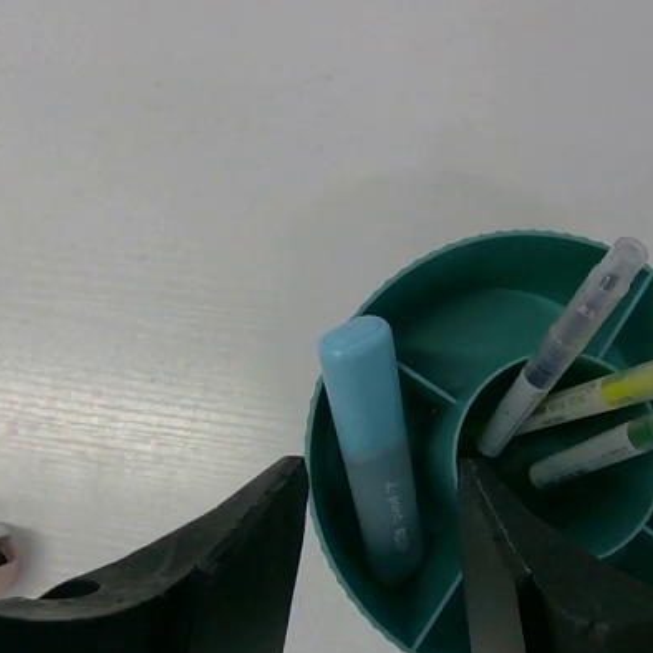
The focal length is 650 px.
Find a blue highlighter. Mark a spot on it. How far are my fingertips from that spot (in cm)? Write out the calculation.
Where the fingertips would meet: at (378, 475), depth ~ 14.9 cm
Blue highlighter: at (358, 358), depth ~ 17.7 cm
Forward = object depth - fingertip depth = 17.7 - 14.9 = 2.8 cm
Right of the fingertips ~ -0.6 cm
Down from the fingertips ~ -2.8 cm
Distance = sqrt(forward**2 + right**2 + down**2) = sqrt(2.8**2 + (-0.6)**2 + (-2.8)**2) = 4.0 cm
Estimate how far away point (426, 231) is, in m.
0.308
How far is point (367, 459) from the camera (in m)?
0.195
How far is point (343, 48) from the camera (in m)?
0.313
